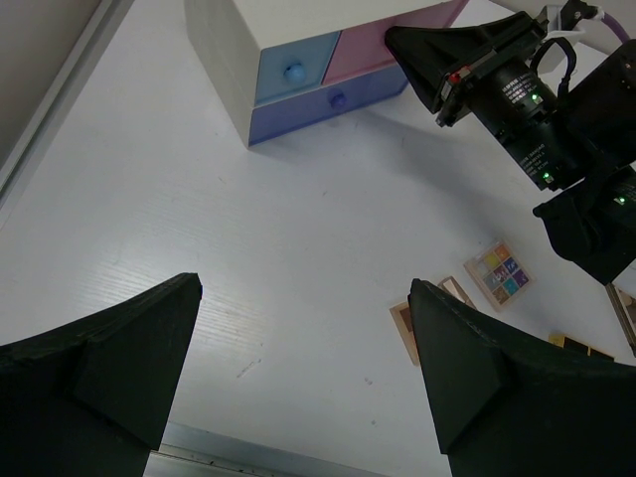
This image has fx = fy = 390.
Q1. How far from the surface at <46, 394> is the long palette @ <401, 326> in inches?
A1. About 15.3in apart.

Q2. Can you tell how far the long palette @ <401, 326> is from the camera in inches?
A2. Close to 16.7in.

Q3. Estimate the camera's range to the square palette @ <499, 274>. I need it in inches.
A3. I'd say 18.8in.

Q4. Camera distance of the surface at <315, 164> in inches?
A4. 18.1in from the camera.

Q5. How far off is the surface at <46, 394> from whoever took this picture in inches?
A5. About 2.7in from the camera.

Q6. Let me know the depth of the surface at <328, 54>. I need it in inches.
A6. 13.4in.

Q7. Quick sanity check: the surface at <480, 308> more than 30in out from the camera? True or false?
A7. false

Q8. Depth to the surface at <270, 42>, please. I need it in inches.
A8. The depth is 11.7in.

